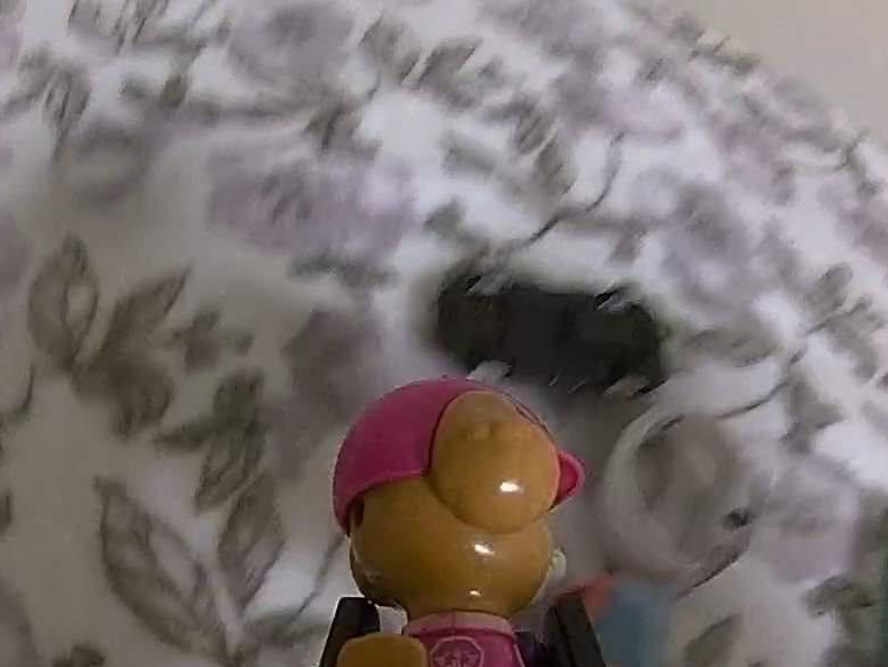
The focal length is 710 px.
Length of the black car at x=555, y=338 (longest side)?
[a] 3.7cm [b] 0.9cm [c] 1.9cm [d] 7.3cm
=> [d] 7.3cm
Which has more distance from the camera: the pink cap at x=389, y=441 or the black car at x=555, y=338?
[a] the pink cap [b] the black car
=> [b] the black car
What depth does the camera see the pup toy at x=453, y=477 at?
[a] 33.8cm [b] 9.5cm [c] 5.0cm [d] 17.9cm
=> [b] 9.5cm
